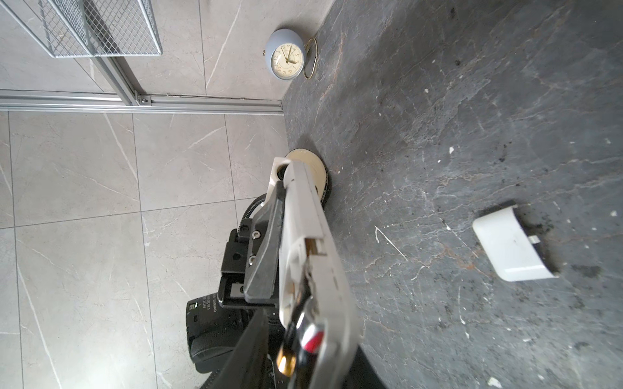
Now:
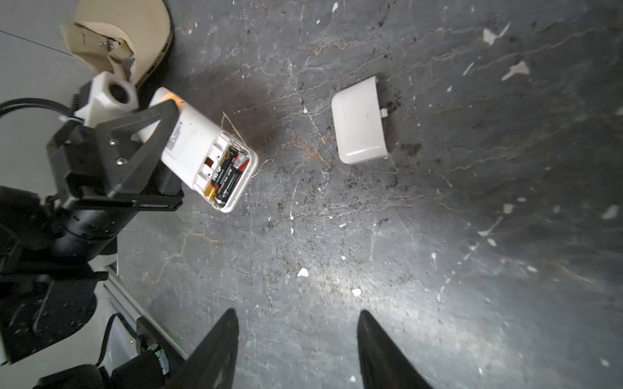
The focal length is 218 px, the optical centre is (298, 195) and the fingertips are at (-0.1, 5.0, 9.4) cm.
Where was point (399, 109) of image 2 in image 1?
[553, 231]
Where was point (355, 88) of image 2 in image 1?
[492, 216]
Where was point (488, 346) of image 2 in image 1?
out of view
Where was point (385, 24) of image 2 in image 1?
[507, 160]
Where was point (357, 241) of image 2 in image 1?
[553, 361]
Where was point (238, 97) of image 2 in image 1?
[385, 215]
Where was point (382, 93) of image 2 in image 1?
[526, 216]
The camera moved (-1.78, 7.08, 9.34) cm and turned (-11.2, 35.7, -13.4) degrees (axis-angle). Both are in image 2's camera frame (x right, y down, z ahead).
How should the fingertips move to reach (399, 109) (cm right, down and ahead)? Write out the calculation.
Match in image 1: (553, 231)
Lens distortion: small, but non-square pixels can throw off triangulation
Depth by eye ≈ 15.6 cm
Right of the camera ≈ 7.3 cm
Down from the camera ≈ -5.8 cm
From the fingertips = (right, down, depth) − fingertips = (7.3, -5.8, 15.6) − (-0.1, 5.0, 9.4) = (7.4, -10.8, 6.2) cm
Between the fingers? no
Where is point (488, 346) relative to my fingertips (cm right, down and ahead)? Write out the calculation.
Match in image 1: out of view, so can't triangulate
Depth by eye ≈ 13.4 cm
Right of the camera ≈ 11.8 cm
Down from the camera ≈ 8.7 cm
From the fingertips = (right, down, depth) − fingertips = (11.8, 8.7, 13.4) − (-0.1, 5.0, 9.4) = (11.9, 3.7, 4.0) cm
Between the fingers? no
